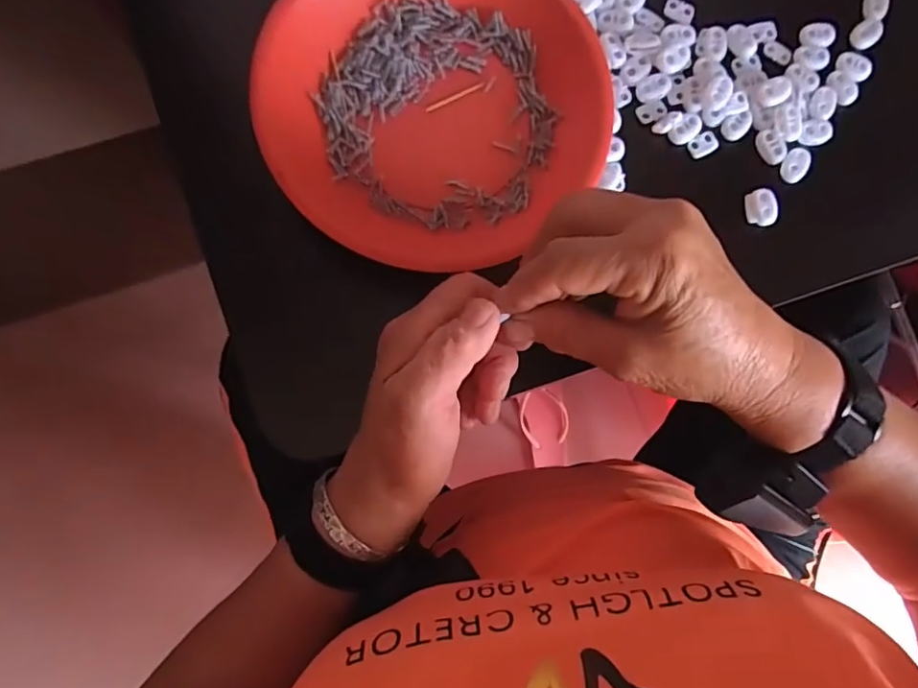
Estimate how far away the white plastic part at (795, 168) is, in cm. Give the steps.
Endpoints: (805, 148), (785, 183)
True size ≈ 2.5 cm
Size in the image = sqrt((805 - 785)^2 + (183 - 148)^2) = 40 px
Focal length ≈ 550 px
Depth = focal length * true size / size in the image = 550 * 2.5 / 40 = 34.4 cm
